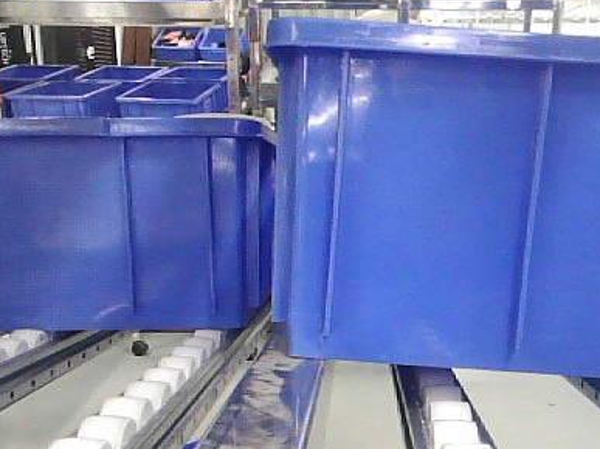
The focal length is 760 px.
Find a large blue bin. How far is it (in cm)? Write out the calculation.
Location: (562, 191)
Edge pixels: (549, 373), (572, 37)
Size in the image = sqrt((572 - 549)**2 + (373 - 37)**2) = 337 px
Real size ~ 17.2 cm
Depth = focal length * real size / size in the image = 760 * 17.2 / 337 = 38.8 cm
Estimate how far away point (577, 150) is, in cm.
38.7
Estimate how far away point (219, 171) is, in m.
0.62
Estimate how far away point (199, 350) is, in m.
0.60
